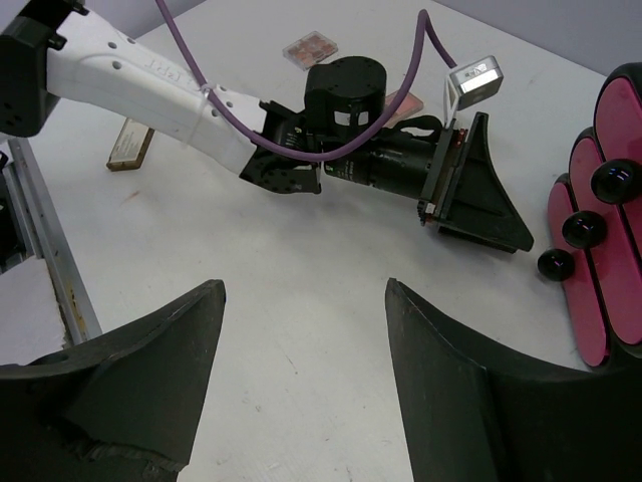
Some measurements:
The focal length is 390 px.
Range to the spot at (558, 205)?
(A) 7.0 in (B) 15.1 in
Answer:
B
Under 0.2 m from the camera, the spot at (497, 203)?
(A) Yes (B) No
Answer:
B
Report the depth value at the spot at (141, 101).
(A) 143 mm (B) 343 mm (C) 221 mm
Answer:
B
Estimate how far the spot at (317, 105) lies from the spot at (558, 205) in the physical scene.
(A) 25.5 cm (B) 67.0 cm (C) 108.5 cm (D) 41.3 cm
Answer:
A
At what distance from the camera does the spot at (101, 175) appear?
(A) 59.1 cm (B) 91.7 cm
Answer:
A
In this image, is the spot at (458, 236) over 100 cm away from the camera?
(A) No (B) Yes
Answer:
A
